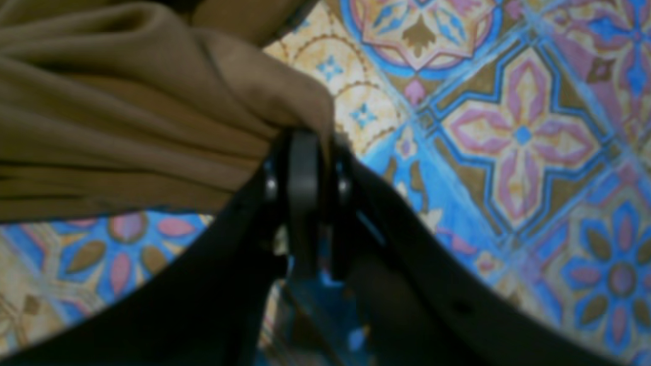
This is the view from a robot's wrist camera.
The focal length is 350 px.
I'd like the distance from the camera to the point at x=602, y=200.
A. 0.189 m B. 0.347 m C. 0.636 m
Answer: A. 0.189 m
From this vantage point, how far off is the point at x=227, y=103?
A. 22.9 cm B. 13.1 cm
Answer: B. 13.1 cm
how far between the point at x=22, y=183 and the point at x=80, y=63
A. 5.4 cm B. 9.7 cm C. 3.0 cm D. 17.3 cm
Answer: A. 5.4 cm
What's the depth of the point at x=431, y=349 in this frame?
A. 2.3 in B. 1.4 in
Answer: A. 2.3 in
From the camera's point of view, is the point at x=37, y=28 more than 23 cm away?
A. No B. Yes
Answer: A. No
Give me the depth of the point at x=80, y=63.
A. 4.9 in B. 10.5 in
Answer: A. 4.9 in
